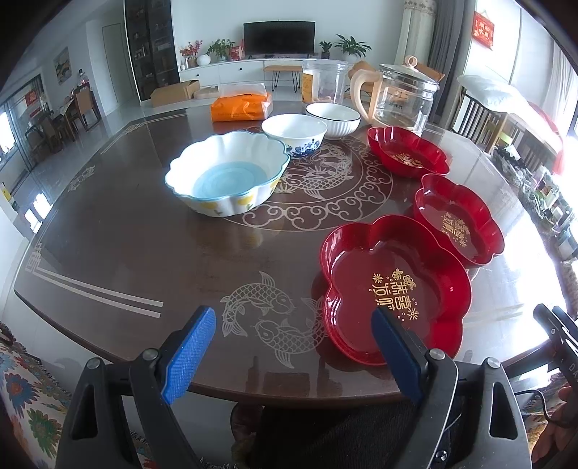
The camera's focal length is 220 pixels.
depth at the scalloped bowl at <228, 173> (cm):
33.7
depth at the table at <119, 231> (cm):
27.7
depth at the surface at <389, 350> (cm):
8.2
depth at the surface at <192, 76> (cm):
219.5
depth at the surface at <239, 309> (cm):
21.3
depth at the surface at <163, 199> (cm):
31.7
